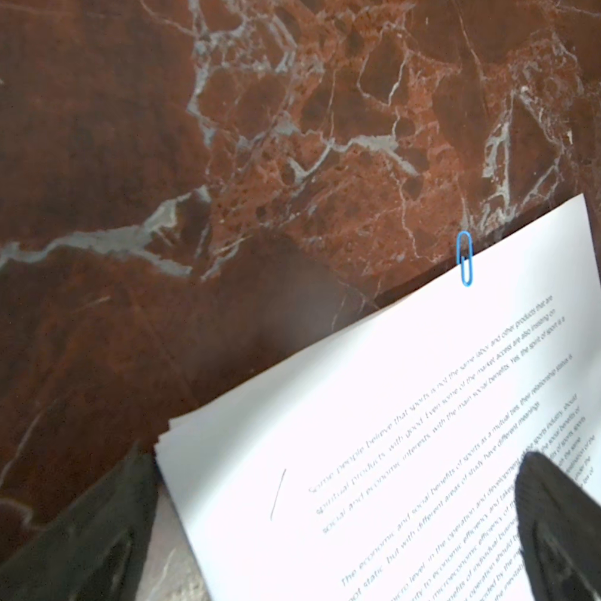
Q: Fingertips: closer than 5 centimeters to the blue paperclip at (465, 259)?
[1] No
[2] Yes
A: 1
